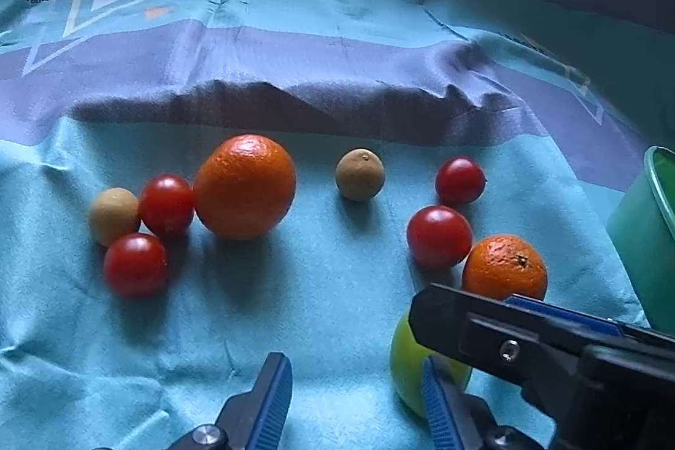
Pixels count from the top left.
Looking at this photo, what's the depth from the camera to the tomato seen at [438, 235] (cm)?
17.1 centimetres
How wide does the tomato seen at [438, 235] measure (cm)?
3.2 centimetres
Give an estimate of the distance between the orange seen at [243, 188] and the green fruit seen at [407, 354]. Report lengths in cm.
8.9 centimetres
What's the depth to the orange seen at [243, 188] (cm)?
13.9 centimetres
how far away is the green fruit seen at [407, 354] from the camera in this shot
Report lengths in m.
0.135 metres
